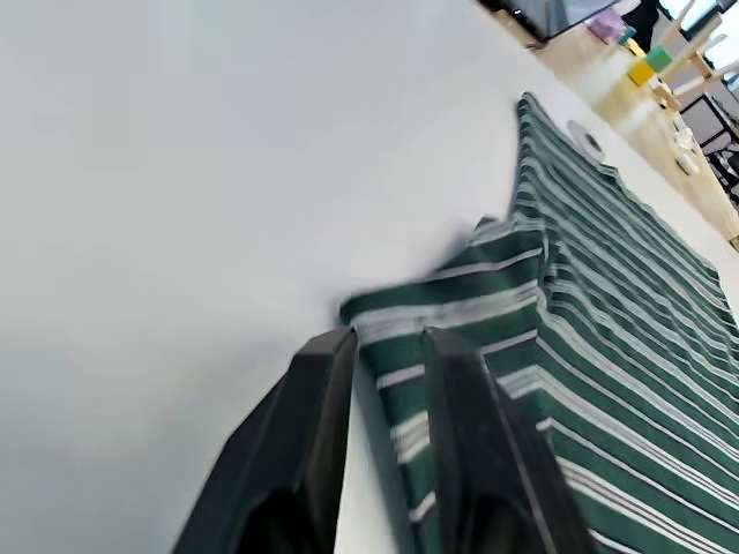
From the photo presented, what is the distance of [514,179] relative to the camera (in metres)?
0.265

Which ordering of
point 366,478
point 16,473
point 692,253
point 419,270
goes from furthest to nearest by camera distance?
point 692,253 > point 419,270 > point 366,478 > point 16,473

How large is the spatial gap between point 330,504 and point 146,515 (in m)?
0.059

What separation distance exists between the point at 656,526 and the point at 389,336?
0.574 ft

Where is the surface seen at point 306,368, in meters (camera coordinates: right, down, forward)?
(-0.014, 0.014, 0.071)

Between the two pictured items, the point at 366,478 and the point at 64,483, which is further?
the point at 366,478

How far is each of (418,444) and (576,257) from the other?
0.199m

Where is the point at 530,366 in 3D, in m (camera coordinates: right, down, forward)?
(0.075, 0.032, 0.171)

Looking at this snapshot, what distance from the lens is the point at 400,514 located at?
12.0 centimetres

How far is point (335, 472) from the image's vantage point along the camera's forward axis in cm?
6.9

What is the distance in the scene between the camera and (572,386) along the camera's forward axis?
18.5cm

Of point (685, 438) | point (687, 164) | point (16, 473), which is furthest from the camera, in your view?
point (687, 164)

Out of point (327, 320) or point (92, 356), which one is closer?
point (92, 356)

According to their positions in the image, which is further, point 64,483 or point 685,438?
point 685,438

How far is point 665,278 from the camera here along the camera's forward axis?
335mm

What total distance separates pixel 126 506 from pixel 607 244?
0.349 meters

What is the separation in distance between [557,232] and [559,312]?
0.252 feet

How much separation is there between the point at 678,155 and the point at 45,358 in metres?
0.953

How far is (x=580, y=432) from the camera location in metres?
0.176

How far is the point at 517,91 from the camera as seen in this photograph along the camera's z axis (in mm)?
349

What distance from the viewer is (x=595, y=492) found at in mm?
165

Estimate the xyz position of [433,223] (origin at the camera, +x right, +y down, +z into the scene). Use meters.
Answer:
(0.031, -0.043, 0.192)

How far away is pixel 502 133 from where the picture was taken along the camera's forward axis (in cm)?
29.0
